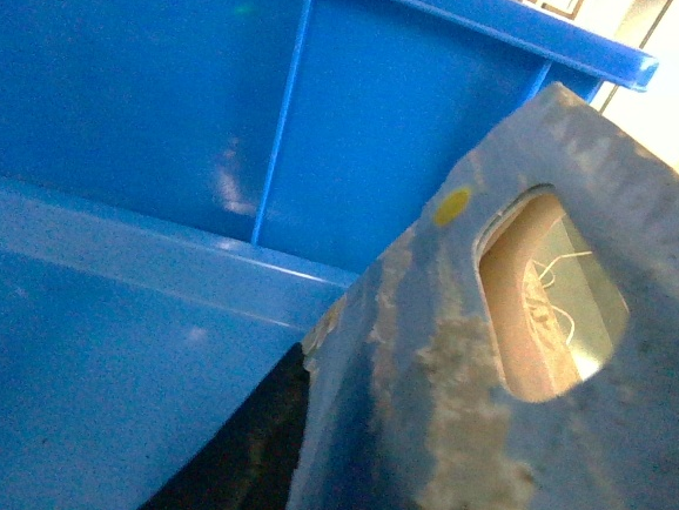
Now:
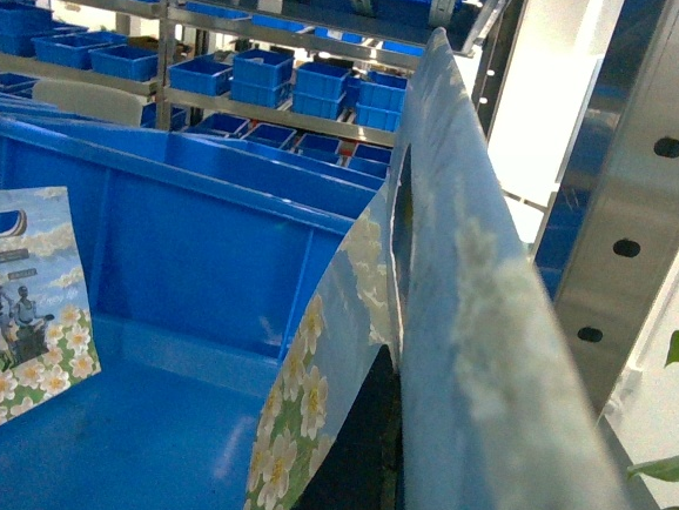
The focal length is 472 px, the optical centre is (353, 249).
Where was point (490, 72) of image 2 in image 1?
out of view
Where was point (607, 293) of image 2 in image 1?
out of view
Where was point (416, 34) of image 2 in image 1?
out of view
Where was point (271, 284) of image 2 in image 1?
[232, 113]
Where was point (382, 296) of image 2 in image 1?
moved
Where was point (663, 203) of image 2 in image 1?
out of view
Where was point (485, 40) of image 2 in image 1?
out of view
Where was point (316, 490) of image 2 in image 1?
on the gripper
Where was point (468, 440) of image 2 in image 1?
on the gripper
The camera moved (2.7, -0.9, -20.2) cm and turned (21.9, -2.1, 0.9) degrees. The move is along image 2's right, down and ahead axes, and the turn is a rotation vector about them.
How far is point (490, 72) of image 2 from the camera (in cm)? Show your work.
Same point in image 1: out of view, so can't triangulate
Depth: about 82.3 cm
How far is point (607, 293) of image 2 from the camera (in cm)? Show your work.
Same point in image 1: out of view, so can't triangulate
Depth: about 22.7 cm
